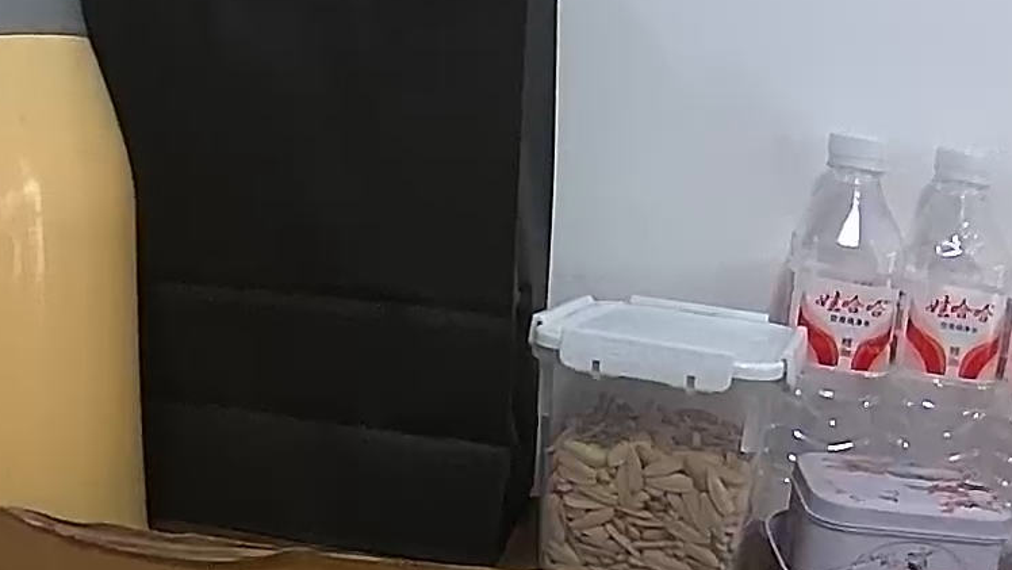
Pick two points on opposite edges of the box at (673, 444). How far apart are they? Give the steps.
True span ≈ 10.3 cm
Opposite edges: (541, 425), (761, 458)
Span in the image = √((761 - 541)² + (458 - 425)²) = 222 px
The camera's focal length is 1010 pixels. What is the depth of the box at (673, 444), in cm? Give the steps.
Distance from the camera = focal length × true span / span in the image = 1010 × 10.3 / 222 = 46.9 cm
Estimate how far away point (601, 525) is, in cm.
46.4
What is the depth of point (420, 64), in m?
0.444
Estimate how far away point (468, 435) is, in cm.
48.5
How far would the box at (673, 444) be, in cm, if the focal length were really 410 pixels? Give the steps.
Distance from the camera = focal length × true span / span in the image = 410 × 10.3 / 222 = 19.0 cm
